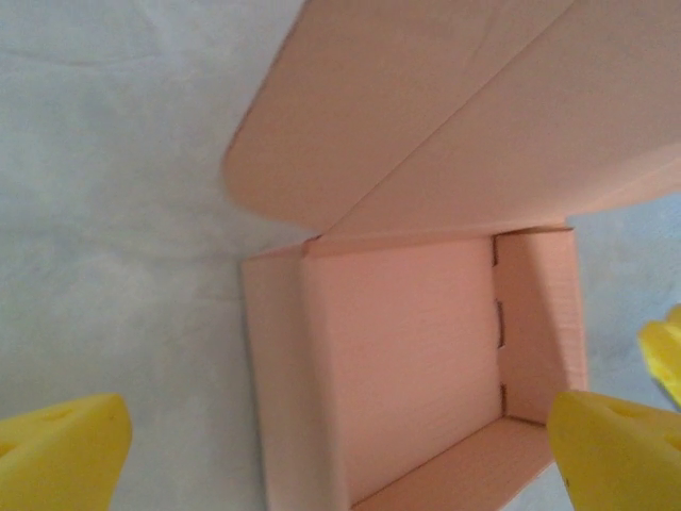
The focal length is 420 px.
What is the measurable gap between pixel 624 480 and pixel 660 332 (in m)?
0.248

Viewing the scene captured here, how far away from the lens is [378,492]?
176 millimetres

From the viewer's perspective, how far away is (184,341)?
128 millimetres

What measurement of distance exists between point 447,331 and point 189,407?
0.413ft

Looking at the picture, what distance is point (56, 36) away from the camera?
10.8 centimetres

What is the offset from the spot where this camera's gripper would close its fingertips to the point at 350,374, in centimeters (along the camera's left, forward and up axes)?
(-0.6, 7.5, -1.2)

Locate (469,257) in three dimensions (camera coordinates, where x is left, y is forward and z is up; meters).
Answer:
(-0.070, 0.216, 0.000)

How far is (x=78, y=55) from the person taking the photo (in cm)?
11.1

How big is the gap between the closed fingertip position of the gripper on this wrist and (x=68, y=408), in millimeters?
55

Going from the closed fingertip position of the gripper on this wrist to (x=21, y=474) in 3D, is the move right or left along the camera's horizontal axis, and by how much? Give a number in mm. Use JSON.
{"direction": "left", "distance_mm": 49}

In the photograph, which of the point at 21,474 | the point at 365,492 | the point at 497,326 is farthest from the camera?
the point at 497,326

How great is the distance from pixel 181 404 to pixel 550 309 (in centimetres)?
17.7

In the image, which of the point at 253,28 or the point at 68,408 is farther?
the point at 253,28

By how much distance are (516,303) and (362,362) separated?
0.101 metres

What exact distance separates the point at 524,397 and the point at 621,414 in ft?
0.533

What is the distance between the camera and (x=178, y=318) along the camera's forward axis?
0.127 m

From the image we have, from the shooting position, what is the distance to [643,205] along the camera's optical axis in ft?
1.223

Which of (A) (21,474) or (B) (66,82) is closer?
(A) (21,474)

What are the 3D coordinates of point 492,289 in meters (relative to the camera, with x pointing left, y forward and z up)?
(-0.086, 0.228, -0.018)

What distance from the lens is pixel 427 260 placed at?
0.196 metres

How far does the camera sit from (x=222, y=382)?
0.445 ft

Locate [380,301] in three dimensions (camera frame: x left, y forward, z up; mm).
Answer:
(-19, 178, -19)

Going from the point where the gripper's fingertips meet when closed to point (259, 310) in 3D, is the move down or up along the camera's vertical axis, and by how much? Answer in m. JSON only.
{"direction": "up", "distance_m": 0.018}

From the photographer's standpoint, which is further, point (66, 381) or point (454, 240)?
point (454, 240)

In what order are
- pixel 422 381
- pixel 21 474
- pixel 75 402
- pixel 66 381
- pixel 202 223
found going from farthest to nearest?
pixel 422 381
pixel 202 223
pixel 66 381
pixel 75 402
pixel 21 474

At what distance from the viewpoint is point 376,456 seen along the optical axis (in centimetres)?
17.6
